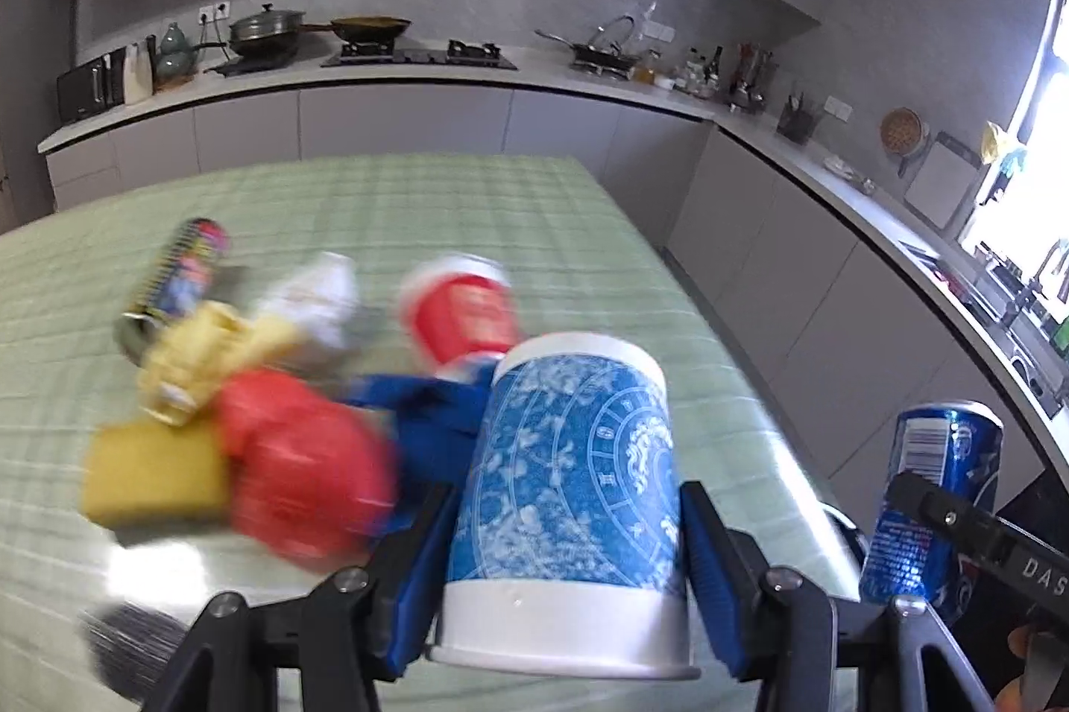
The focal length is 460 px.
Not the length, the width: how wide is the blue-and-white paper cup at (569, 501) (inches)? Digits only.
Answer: 2.0
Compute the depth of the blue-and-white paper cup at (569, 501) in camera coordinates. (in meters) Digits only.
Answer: 0.091
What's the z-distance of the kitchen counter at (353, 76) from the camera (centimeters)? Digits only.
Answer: 118.5
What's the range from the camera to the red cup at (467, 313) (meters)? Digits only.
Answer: 0.252
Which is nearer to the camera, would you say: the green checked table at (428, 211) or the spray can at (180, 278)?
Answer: spray can
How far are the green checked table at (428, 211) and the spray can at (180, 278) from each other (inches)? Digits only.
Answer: 10.4
